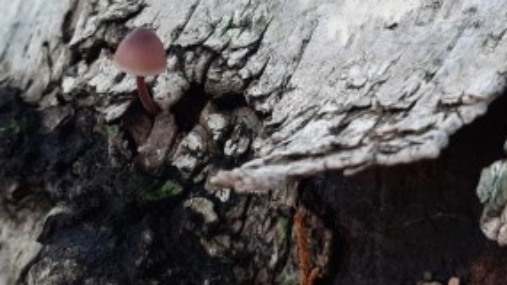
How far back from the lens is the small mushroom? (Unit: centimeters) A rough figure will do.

39 centimetres

